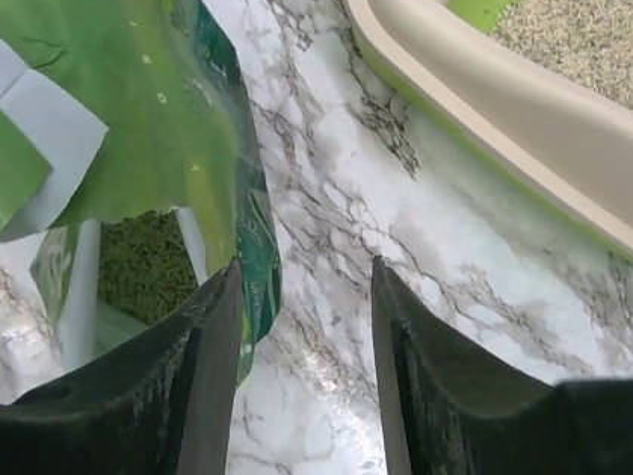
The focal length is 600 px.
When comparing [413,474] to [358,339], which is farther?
[358,339]

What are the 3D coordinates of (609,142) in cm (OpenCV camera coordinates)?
(16.1, -5.2, 31.9)

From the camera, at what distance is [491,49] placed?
0.33 m

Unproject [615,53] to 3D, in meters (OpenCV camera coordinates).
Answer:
(0.237, -0.145, 0.452)

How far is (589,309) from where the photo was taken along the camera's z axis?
0.45 meters

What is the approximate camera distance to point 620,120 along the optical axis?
0.31 meters

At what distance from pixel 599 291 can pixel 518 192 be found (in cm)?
9.7

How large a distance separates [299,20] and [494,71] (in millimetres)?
167

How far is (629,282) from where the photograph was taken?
0.46 m

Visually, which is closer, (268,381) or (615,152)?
(615,152)

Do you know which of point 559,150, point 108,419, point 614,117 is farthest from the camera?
point 559,150

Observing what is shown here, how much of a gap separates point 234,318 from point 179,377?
4.5 centimetres

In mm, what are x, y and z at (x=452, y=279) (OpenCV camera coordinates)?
(99, 30, 431)

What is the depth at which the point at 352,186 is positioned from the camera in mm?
425

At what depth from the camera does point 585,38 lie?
45.0 centimetres

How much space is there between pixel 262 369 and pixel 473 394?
1.119 ft

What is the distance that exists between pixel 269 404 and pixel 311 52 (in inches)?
9.82

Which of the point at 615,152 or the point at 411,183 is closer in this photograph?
the point at 615,152

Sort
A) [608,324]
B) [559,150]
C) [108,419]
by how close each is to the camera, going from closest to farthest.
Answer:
[108,419] < [559,150] < [608,324]

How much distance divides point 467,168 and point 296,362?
0.19 metres

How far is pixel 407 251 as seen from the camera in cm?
42.7

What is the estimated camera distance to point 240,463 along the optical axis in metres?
0.39

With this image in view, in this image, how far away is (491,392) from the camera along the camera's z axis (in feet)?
0.24
